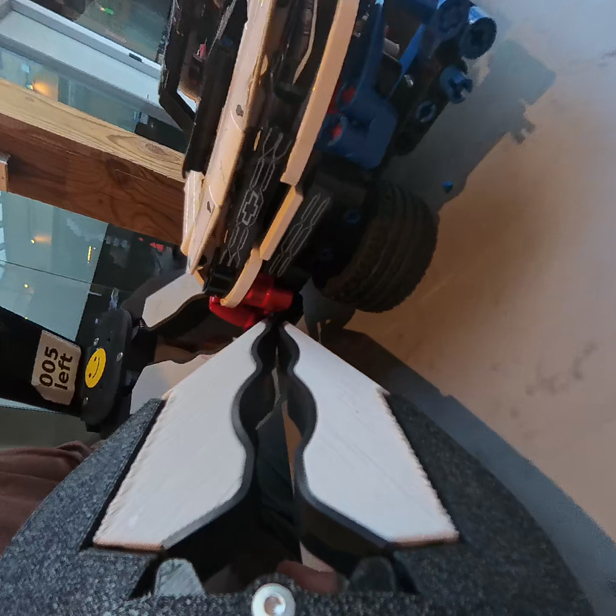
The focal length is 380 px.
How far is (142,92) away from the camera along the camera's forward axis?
439.4 centimetres

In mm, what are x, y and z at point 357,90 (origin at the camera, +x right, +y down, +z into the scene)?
(11, -51, 103)

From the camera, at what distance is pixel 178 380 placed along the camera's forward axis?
0.172m

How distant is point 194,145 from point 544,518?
157 millimetres

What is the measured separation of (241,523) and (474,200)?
10.9 centimetres

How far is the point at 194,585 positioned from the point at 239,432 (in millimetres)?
33

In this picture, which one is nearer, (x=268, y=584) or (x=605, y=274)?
(x=268, y=584)

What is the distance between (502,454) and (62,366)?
23.7 cm

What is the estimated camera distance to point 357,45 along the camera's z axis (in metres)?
0.099

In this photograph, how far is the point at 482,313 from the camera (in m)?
0.108

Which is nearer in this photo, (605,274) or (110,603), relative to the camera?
(110,603)

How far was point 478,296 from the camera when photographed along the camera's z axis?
11.1 cm

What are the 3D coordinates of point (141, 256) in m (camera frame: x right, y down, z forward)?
(-1.786, -0.496, 4.006)

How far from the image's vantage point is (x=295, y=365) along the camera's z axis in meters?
0.107

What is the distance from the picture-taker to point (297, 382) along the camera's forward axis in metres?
0.101

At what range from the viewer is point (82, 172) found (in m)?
0.907

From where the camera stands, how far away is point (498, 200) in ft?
0.379

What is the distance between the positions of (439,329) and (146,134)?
4.945 meters

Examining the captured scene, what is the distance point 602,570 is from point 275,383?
146 mm

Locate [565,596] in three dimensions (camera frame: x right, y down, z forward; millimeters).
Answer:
(38, 43, 54)
